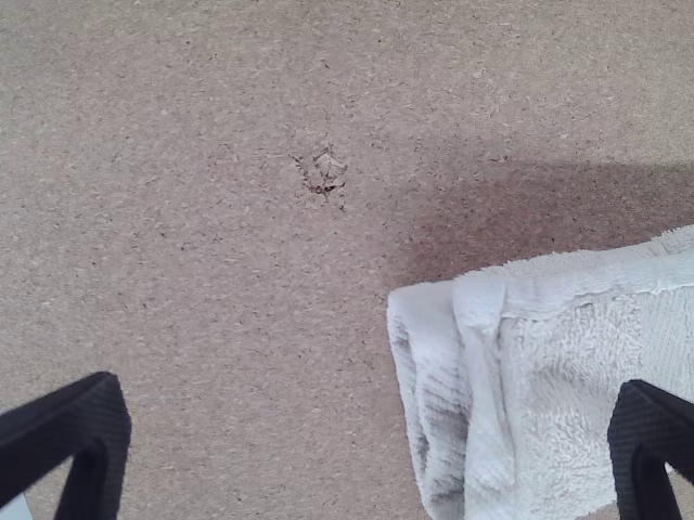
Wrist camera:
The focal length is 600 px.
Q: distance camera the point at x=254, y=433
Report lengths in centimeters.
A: 17.2 cm
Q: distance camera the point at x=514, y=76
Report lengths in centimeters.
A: 17.0 cm
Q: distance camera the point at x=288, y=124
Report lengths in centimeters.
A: 16.2 cm
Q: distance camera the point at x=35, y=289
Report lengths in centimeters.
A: 15.8 cm
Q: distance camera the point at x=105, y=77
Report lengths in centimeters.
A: 15.4 cm
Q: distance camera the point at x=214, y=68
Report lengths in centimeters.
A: 15.8 cm
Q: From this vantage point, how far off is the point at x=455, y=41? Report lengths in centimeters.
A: 16.6 cm
